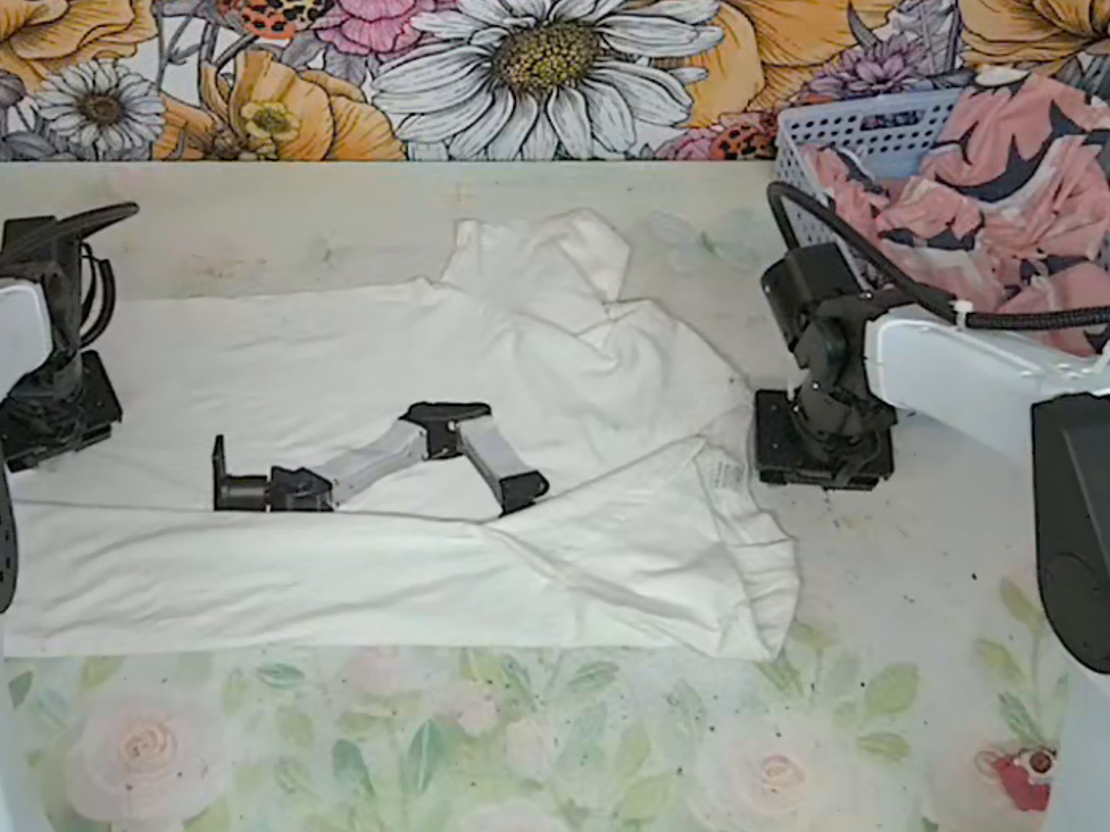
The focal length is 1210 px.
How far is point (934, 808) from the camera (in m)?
0.842
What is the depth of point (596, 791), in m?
0.851
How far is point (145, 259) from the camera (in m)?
1.171
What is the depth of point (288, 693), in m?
0.899
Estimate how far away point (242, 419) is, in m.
1.039
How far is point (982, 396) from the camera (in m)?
0.646
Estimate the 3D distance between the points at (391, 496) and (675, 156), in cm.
50.3
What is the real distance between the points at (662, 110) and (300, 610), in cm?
61.3
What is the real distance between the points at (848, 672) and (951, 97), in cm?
59.8
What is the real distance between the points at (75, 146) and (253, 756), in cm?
67.8
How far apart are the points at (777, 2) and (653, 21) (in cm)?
11.5
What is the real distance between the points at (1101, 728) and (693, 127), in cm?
76.9
